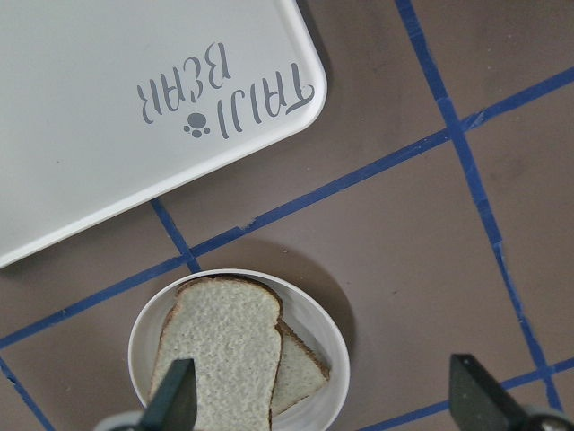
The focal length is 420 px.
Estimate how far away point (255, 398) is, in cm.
35.5
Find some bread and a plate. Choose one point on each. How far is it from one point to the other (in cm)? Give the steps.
Bread: at (221, 322), depth ≈ 35.0 cm
Plate: at (316, 412), depth ≈ 38.9 cm
Offset in the image plane ≈ 12.4 cm
Depth offset = 38.9 − 35.0 = 3.9 cm
Total distance = √(offset in the image plane² + depth offset²) = √(12.4² + 3.9²) = 13.0 cm
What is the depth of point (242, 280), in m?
0.347
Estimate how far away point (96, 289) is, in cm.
39.1
